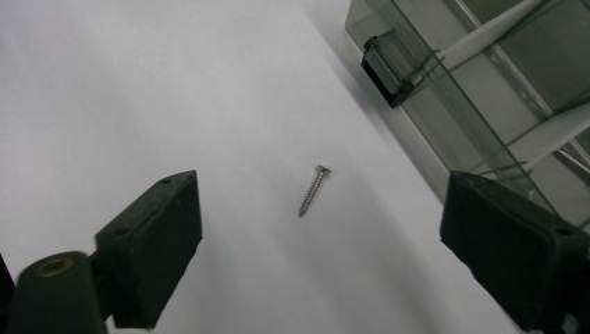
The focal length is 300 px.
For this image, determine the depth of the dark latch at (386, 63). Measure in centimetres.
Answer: 12.0 cm
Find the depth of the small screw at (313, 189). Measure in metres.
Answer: 0.136 m
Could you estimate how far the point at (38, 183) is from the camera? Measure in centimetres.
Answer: 13.5 cm
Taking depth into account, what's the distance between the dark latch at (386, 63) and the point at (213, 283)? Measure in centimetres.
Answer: 11.6 cm
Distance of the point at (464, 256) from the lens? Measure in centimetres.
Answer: 8.4 cm
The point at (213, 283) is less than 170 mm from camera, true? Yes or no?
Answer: yes
